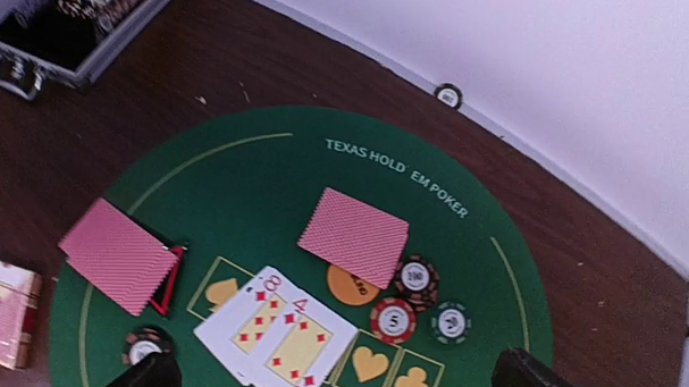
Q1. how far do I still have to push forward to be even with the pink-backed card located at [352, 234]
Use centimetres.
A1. About 23.7 centimetres

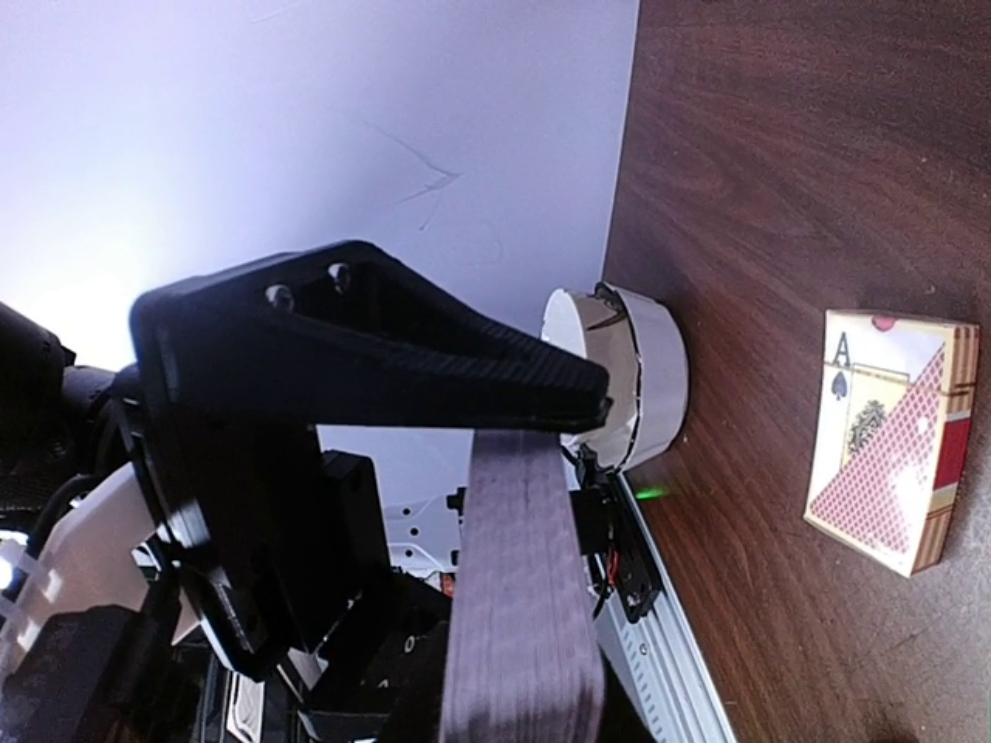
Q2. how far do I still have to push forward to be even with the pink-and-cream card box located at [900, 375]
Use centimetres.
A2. About 7.3 centimetres

